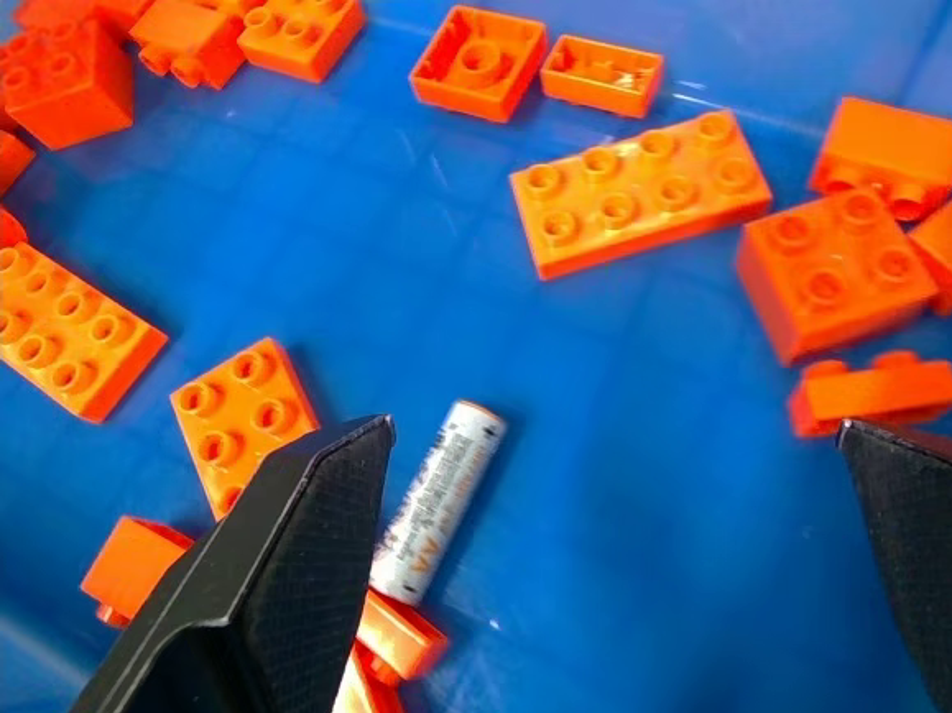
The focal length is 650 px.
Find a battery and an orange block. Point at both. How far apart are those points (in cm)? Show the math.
Battery: pixel (415, 542), depth ≈ 14.5 cm
Orange block: pixel (480, 61), depth ≈ 19.5 cm
Offset across the image ≈ 13.5 cm
Depth offset = 19.5 - 14.5 = 5.0 cm
Distance = √(offset across the image² + depth offset²) = √(13.5² + 5.0²) = 14.4 cm
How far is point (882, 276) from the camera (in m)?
0.143
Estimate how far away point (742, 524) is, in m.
0.148
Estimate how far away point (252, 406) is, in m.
0.168
